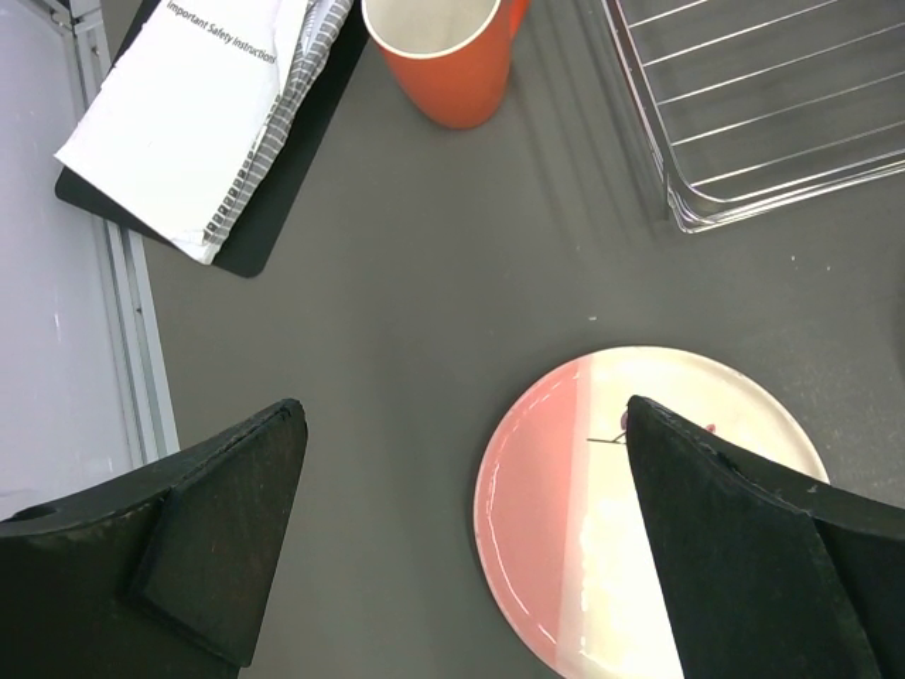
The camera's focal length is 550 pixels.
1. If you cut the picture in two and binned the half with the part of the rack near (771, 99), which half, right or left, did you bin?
right
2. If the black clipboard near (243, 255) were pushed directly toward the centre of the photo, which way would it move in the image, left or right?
right
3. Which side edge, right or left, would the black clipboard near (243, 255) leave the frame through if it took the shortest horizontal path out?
left
